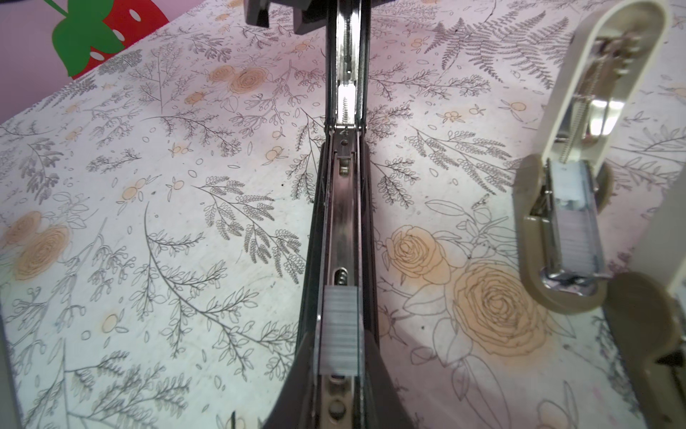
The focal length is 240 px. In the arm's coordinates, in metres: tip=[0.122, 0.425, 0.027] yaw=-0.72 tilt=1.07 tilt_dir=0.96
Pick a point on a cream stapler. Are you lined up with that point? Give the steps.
Cream stapler: pixel (563, 179)
Spot straight below the gripper: (336, 345)
Error right in the picture ≈ 0.105 m
Error up in the picture ≈ 0.058 m
Picture right, in the arm's axes = (cos(yaw), sin(yaw)) = (cos(-0.72), sin(-0.72)) = (0.752, -0.659)
Picture up, in the arm's axes = (-sin(yaw), cos(yaw)) = (0.659, 0.752)
Move = error right * picture right + error up * picture up = 0.105 * (0.752, -0.659) + 0.058 * (0.659, 0.752) = (0.117, -0.026) m
Target = tip + move = (0.122, 0.425) + (0.117, -0.026) = (0.239, 0.399) m
Length of the move = sqrt(0.117^2 + (-0.026)^2) = 0.120 m
Lined up (within 0.02 m)? 0.120 >= 0.02, so no
